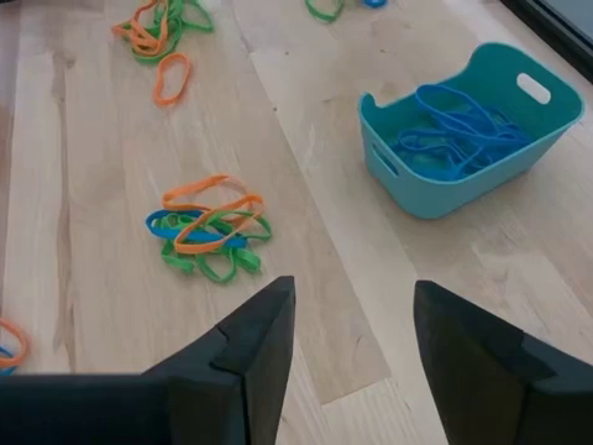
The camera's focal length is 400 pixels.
Q: Work out how far the point at (391, 331) is from the camera's viewpoint. A rough figure will do.
A: Approx. 26 centimetres.
Q: Work out how far the point at (56, 153) is from the camera's viewpoint. A rough figure will do.
A: Approx. 37 centimetres.
Q: Work out how far the point at (192, 160) is from the camera's viewpoint. A rough figure will do.
A: Approx. 35 centimetres.
Q: Work out how far the point at (142, 50) is from the camera's viewpoint. A rough figure will do.
A: Approx. 43 centimetres.
Q: Work out how far the point at (166, 231) is from the camera's viewpoint. A rough figure will do.
A: Approx. 29 centimetres.
